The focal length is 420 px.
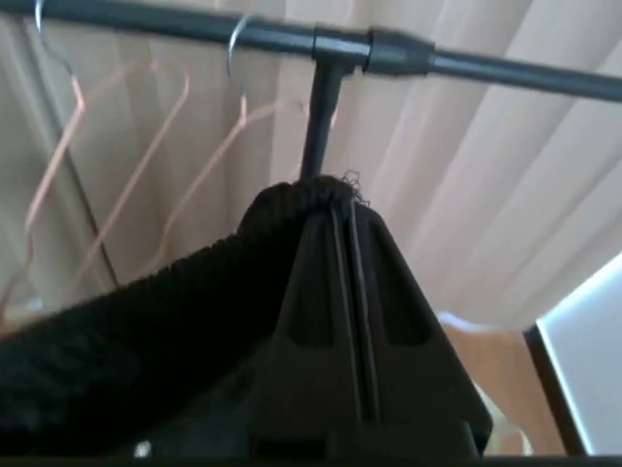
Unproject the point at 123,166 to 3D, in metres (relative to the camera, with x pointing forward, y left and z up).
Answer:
(0.907, 0.403, 0.144)

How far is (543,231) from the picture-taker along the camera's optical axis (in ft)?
3.646

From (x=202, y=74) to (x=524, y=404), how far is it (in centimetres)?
145.2

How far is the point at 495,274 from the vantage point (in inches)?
49.77

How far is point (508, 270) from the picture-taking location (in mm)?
1246

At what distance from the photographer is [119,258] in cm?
111.8

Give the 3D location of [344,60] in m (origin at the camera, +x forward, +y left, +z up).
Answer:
(0.301, -0.024, 0.124)

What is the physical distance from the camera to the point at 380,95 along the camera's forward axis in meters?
0.798

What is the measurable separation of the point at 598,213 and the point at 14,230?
145.9 cm

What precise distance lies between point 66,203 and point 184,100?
0.383 meters

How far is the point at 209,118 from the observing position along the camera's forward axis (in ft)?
2.753

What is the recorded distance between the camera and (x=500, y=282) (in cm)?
129.6

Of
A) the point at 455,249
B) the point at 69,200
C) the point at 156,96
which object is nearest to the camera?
the point at 156,96

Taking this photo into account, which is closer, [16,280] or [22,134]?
[22,134]

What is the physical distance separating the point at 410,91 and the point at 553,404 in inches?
47.31

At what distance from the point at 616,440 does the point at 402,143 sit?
103.4cm

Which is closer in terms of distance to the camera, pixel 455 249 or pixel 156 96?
pixel 156 96

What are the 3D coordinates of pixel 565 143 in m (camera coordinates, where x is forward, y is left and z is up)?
(0.883, -0.540, 0.191)

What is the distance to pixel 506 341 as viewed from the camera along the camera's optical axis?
159.5 cm

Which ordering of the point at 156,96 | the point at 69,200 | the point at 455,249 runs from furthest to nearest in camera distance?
1. the point at 455,249
2. the point at 69,200
3. the point at 156,96

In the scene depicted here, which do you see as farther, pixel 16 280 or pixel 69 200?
pixel 16 280

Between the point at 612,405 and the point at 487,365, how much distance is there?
0.412m

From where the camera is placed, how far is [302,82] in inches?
30.50
